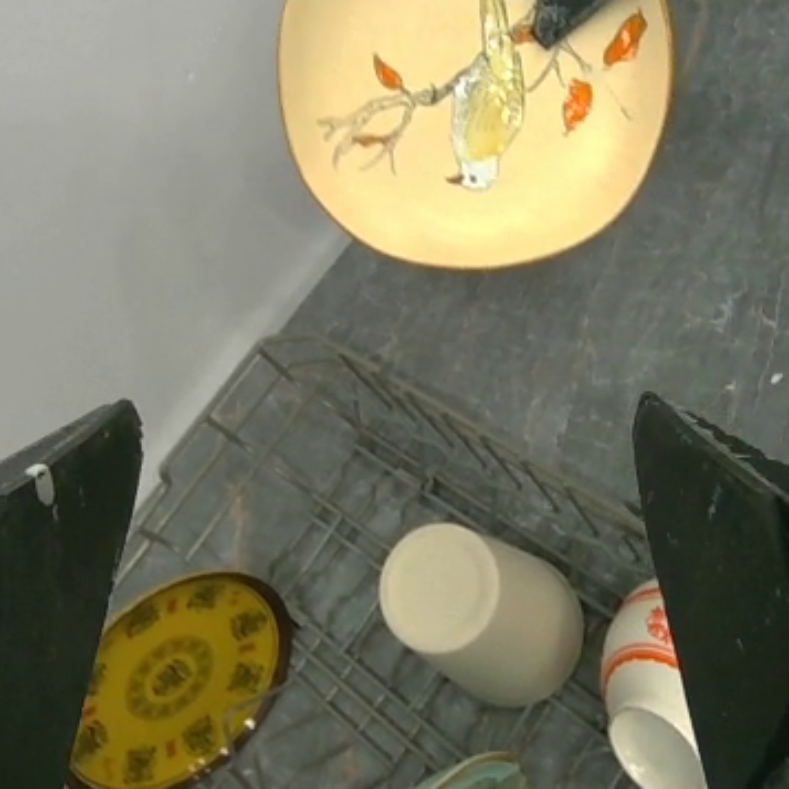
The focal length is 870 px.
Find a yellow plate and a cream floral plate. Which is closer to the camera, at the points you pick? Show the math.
Yellow plate: at (193, 661), depth ≈ 52.0 cm
Cream floral plate: at (463, 144), depth ≈ 46.7 cm
Compare the depths: 46.7 < 52.0
Answer: cream floral plate
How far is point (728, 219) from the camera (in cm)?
60.6
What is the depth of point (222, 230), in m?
0.67
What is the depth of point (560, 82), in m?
0.46
